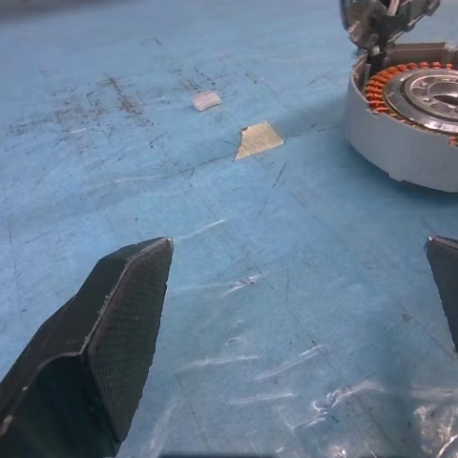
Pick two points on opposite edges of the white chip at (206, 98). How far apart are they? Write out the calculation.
Physical size: about 1.6 cm
Endpoints: (193, 105), (217, 94)
Apparent size = sqrt((217 - 193)^2 + (105 - 94)^2) = 26 px
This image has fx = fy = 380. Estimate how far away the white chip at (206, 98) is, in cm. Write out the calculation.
Depth = focal length * physical size / apparent size = 380 * 1.6 / 26 = 23.4 cm
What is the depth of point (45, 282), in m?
0.136
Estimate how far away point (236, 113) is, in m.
0.216
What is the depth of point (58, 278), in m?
0.137
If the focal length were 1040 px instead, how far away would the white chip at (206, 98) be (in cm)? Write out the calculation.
Depth = focal length * physical size / apparent size = 1040 * 1.6 / 26 = 64.0 cm
